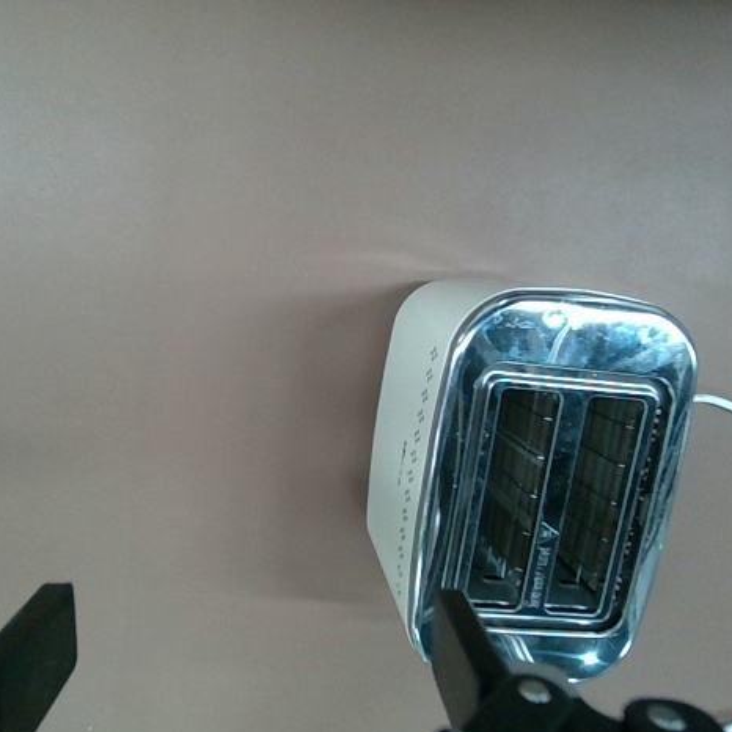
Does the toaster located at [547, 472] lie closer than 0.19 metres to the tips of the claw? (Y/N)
N
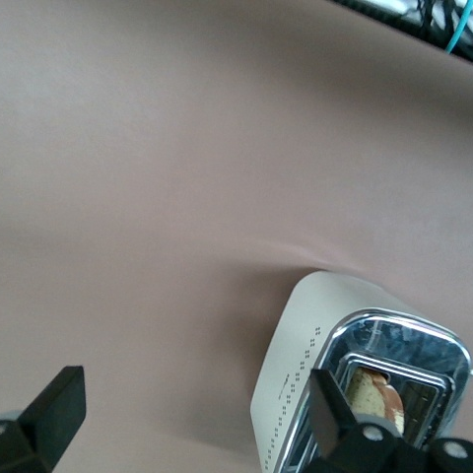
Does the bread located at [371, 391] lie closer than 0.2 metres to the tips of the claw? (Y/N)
N
